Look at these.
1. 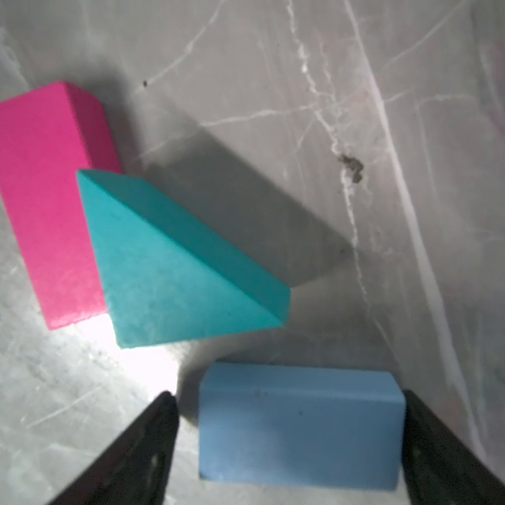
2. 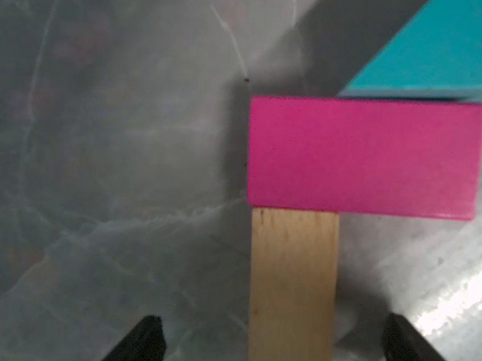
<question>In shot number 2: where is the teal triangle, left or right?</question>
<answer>Right</answer>
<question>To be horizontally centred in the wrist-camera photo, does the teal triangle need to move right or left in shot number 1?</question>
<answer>Right</answer>
